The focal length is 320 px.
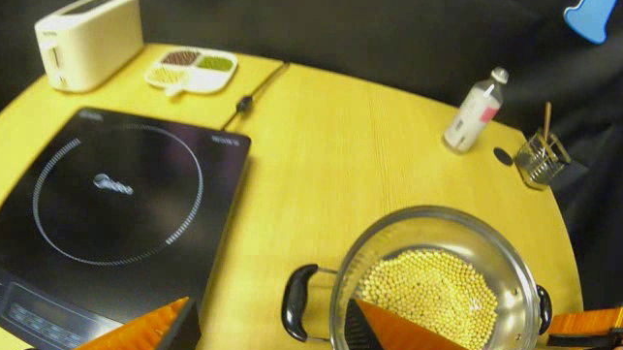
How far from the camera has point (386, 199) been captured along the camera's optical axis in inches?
16.15

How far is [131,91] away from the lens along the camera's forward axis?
0.449 meters

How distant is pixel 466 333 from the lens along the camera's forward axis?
0.284m

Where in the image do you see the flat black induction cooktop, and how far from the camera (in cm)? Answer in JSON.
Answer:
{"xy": [107, 216], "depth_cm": 24.9}

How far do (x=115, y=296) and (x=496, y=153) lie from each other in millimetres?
670

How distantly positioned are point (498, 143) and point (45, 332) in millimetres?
803

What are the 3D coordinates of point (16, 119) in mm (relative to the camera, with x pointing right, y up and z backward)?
(-506, 113, -345)

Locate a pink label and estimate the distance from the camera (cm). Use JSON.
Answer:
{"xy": [491, 112], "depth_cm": 44.2}

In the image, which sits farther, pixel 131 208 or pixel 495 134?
pixel 495 134

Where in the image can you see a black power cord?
(243,104)

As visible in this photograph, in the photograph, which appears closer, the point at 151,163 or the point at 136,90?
the point at 151,163

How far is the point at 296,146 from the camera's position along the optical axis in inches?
17.41

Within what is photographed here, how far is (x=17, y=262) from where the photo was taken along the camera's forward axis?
185mm

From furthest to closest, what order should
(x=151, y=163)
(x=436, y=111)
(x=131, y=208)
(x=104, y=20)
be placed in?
1. (x=436, y=111)
2. (x=104, y=20)
3. (x=151, y=163)
4. (x=131, y=208)

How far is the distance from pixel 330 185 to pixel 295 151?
0.077m

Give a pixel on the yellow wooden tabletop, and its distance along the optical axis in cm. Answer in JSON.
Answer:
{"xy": [323, 150], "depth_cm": 44.8}

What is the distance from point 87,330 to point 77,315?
0.017 metres

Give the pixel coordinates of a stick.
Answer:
(547, 119)

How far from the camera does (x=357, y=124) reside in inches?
19.85

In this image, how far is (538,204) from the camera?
0.493m

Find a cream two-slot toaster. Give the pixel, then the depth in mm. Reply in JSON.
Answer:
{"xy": [89, 39], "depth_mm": 359}

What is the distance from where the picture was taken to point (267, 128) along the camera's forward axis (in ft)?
1.494

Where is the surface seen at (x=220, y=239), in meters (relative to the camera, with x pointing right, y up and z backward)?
(-0.082, -0.067, -0.266)
